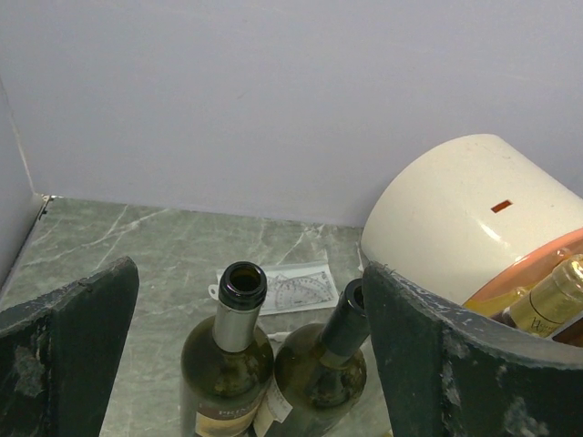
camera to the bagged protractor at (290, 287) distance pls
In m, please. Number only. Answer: 0.586
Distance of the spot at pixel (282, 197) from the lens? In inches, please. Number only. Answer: 25.9
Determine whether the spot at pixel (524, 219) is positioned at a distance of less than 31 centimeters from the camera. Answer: no
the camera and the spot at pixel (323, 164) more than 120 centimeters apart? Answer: no
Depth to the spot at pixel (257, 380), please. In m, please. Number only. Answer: 0.295
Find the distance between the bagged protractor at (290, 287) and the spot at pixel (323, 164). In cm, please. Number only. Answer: 19.6
